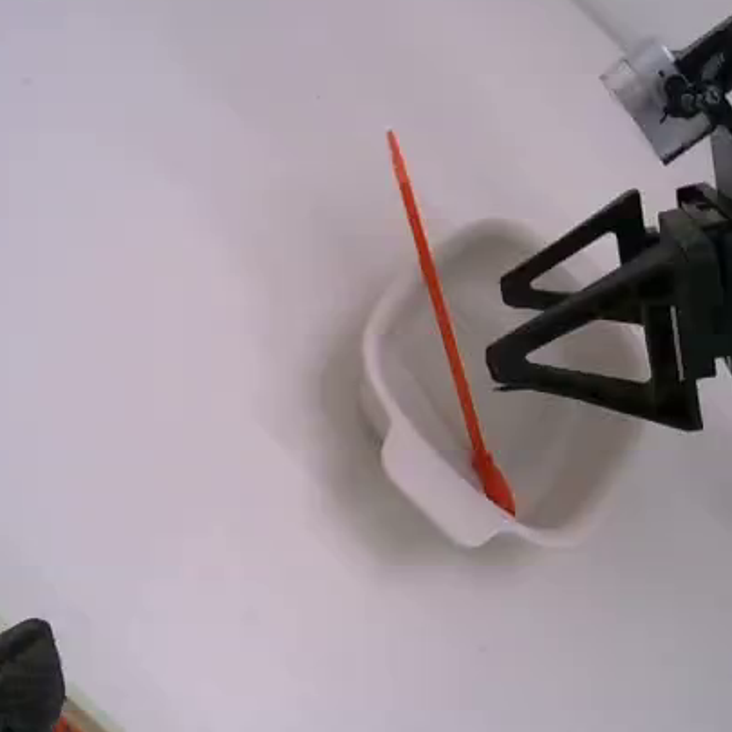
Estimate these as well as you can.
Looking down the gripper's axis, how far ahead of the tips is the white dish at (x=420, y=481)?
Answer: 7.0 in
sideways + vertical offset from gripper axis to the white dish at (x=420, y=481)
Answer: right by 0.3 in, down by 3.4 in
